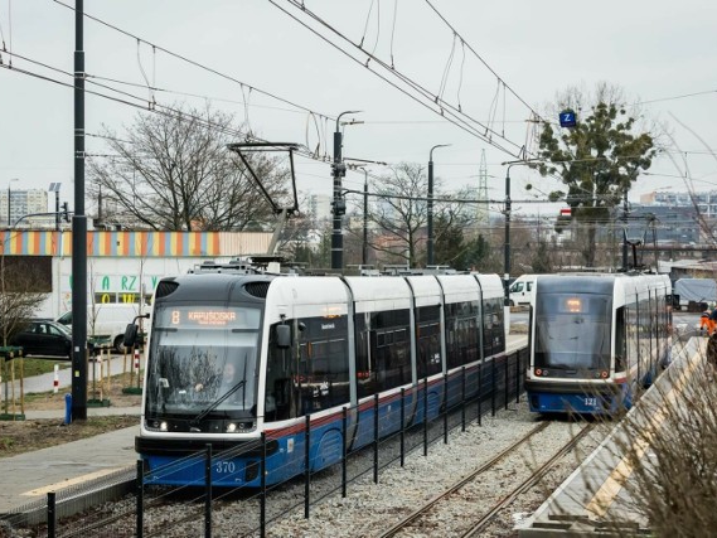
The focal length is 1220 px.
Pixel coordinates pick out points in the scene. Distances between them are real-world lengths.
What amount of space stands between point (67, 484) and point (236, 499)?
2278mm

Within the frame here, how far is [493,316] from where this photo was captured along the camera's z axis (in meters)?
28.9

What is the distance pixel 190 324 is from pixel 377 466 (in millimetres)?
3652

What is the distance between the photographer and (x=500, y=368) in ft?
87.0

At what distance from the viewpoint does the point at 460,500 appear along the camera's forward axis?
1595 cm

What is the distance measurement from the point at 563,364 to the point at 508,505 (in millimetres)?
7732

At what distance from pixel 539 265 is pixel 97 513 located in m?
48.7

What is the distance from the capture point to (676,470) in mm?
6419

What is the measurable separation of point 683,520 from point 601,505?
0.45 m

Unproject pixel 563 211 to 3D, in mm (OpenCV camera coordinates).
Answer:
(7731, -2182, 45840)

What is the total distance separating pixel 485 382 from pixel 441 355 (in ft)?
7.92

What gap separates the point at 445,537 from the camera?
44.5 feet

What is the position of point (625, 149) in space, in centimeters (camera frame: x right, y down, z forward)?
(1364, -611, 6213)

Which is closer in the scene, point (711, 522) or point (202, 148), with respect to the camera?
point (711, 522)

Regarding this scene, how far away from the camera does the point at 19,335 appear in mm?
37687

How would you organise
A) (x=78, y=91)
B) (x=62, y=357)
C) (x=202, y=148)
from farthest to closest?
(x=202, y=148)
(x=62, y=357)
(x=78, y=91)

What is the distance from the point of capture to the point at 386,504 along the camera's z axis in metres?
15.6

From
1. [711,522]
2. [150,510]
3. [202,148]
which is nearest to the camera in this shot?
[711,522]

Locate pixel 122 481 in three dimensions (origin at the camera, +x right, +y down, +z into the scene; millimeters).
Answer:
(-2922, 2641, 15151)

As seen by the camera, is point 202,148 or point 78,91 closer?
point 78,91

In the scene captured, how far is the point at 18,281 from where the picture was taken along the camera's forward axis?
3659 centimetres

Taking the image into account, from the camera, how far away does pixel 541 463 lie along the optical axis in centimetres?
1907

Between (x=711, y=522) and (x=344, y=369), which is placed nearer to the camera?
(x=711, y=522)
